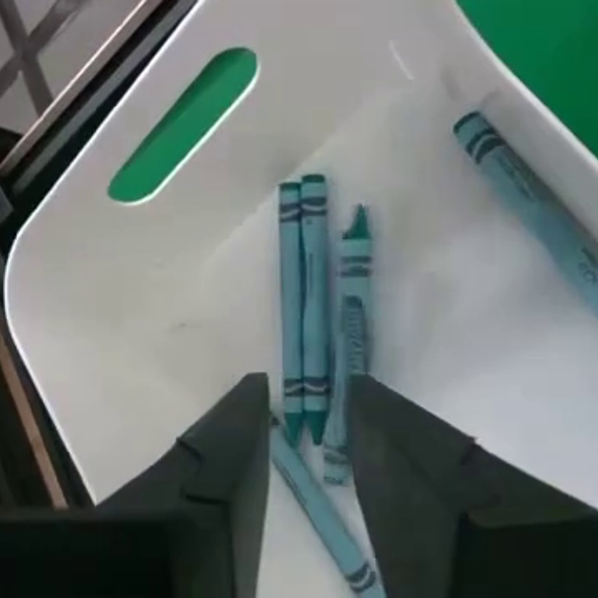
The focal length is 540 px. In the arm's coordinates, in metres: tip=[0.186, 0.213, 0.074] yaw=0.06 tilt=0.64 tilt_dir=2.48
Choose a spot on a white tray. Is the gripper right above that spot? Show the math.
White tray: at (505, 382)
Where the gripper would land: (406, 373)
Gap right in the image ≈ 0.030 m
Gap up in the image ≈ -0.003 m
Image right, in the arm's axes = (cos(yaw), sin(yaw)) = (cos(0.06), sin(0.06)) = (0.998, 0.060)
Image up, in the arm's axes = (-sin(yaw), cos(yaw)) = (-0.060, 0.998)
Move = gap right × image right + gap up × image up = 0.030 × (0.998, 0.060) + (-0.003) × (-0.060, 0.998) = (0.030, -0.001) m
New position = tip + move = (0.186, 0.213) + (0.030, -0.001) = (0.216, 0.212) m
Length of the move = √(0.030² + (-0.001)²) = 0.030 m
Lined up (within 0.02 m)? 0.030 ≥ 0.02, so no
